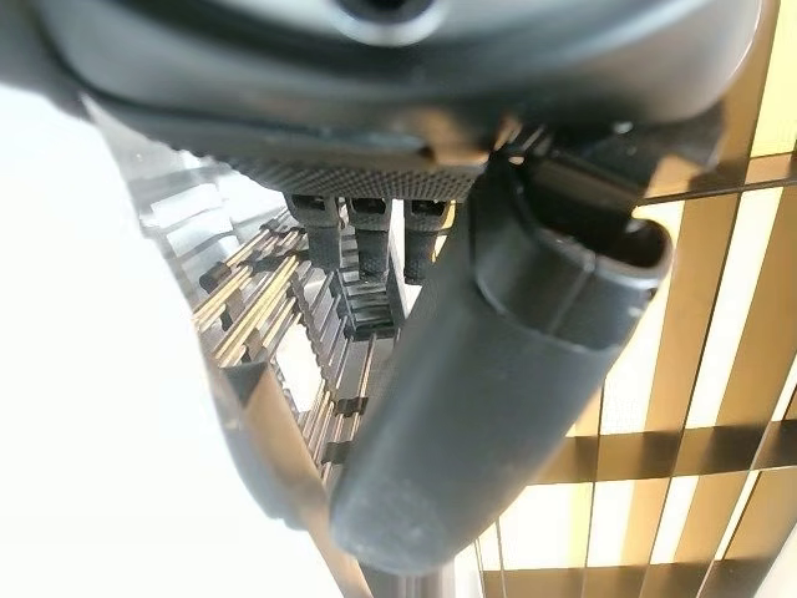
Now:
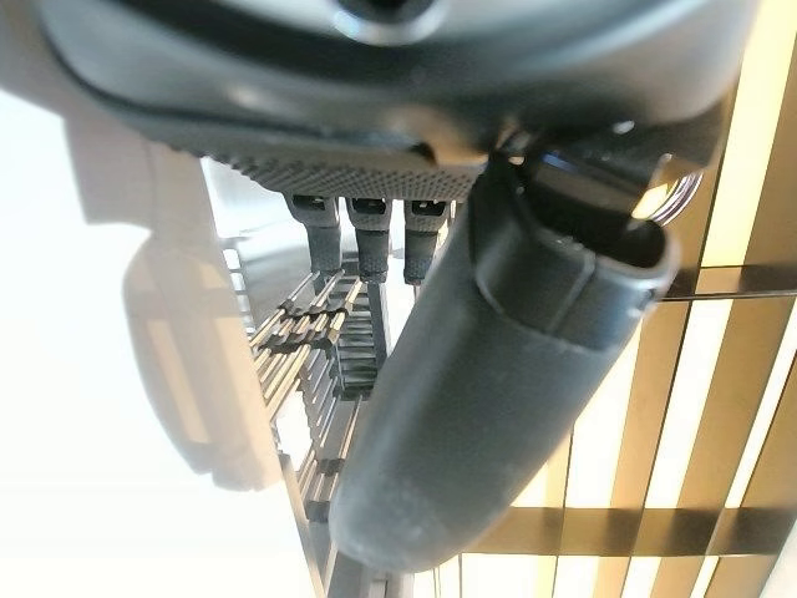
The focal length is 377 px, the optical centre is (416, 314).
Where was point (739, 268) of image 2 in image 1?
[789, 155]
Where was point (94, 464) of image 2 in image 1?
out of view
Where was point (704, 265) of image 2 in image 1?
[753, 156]
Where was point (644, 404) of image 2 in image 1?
[683, 319]
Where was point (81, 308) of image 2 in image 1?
out of view
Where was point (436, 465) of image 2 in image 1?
moved
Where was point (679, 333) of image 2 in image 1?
[724, 234]
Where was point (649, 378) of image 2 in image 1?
[689, 290]
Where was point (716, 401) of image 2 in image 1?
[763, 309]
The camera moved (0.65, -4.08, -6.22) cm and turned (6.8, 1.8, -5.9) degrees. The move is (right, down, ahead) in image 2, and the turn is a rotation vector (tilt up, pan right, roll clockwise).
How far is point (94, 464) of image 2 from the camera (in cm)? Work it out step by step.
In image 1: out of view, so can't triangulate
Depth: about 7.5 cm
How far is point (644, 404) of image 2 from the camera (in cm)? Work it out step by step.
In image 1: (683, 319)
Lens distortion: small
With the camera's turn undone = (683, 319) rotated by (-6.8, -1.8, 5.9) degrees = (665, 390)
Parallax in x = 665 - 644 = 21 px
Pixels from centre = 665 - 416 = 249 px
Depth = (focal length * move right - pixels from centre * move ahead) / parallax = (377 * 0.65 - 249 * (-6.22)) / 21 = (245.05 - (-1548.78)) / 21 = 1793.83 / 21 = 85.4 cm
